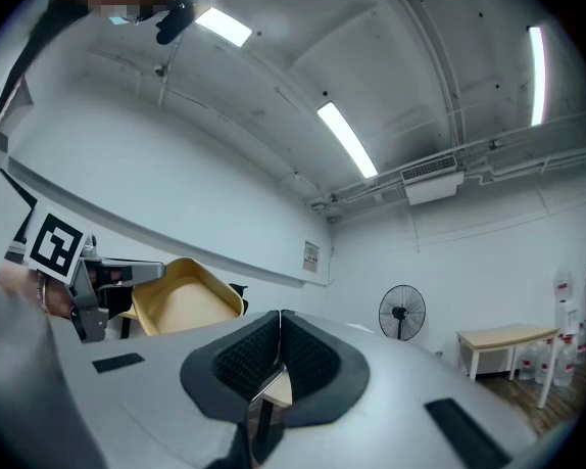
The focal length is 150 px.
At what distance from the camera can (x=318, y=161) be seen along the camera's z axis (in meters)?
2.538

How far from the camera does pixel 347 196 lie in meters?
3.000

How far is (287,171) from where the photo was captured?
8.312 ft

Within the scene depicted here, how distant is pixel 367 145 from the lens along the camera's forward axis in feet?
7.034

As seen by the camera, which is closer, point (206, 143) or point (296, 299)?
point (206, 143)

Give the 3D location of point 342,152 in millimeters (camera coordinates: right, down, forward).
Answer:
(786, -1267, 2177)

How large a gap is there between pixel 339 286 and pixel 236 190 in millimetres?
2730

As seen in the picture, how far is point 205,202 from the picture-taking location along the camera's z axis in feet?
5.697

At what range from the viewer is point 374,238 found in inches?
116.90

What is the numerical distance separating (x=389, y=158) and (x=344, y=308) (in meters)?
2.887

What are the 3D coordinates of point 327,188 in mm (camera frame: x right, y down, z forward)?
(707, -938, 3042)

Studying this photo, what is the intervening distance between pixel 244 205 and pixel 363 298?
8.785 ft

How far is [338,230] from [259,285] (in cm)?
232.3

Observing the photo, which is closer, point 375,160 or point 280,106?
point 280,106

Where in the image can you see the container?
[185,298]

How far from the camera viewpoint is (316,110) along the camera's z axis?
1318 mm

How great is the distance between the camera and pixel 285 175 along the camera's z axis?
2.626 meters

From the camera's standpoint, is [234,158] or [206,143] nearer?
[206,143]
